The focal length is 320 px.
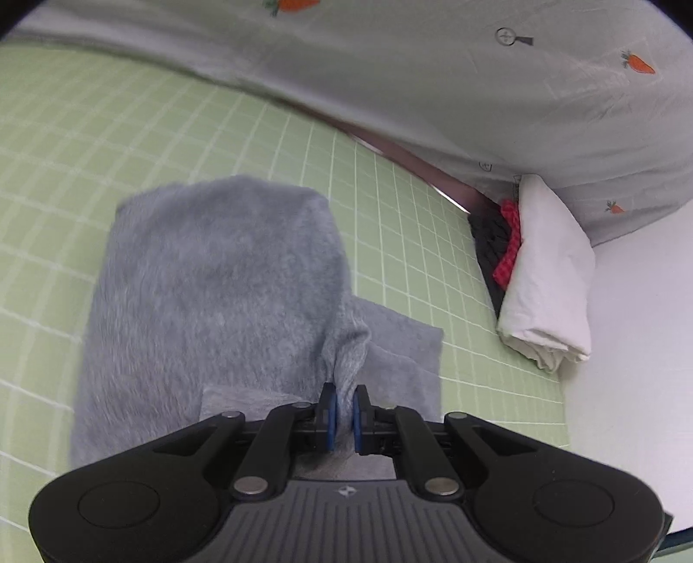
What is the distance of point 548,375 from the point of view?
22.10 inches

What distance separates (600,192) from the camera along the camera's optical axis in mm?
467

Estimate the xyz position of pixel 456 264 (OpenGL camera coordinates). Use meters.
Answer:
(0.173, 0.077, -0.479)

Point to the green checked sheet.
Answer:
(87,130)

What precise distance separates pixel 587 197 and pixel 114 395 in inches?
30.72

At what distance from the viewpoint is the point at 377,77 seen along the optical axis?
35.8 centimetres

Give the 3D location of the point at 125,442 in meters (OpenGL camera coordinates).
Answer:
(-0.126, -0.074, -0.142)

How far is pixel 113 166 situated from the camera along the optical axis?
0.715ft

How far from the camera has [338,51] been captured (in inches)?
12.74

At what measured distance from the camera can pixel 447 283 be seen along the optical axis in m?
0.443

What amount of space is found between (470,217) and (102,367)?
0.627 m

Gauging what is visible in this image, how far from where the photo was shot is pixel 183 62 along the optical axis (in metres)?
0.302

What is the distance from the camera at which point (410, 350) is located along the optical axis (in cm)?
31.1

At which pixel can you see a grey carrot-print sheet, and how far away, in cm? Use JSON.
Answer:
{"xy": [433, 74], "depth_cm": 33.9}

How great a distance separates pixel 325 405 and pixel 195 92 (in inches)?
16.49

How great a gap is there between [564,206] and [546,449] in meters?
0.633

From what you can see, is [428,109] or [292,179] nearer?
[292,179]

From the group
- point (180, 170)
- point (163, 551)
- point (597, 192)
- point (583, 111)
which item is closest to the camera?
point (163, 551)

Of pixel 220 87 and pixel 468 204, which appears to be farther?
pixel 468 204
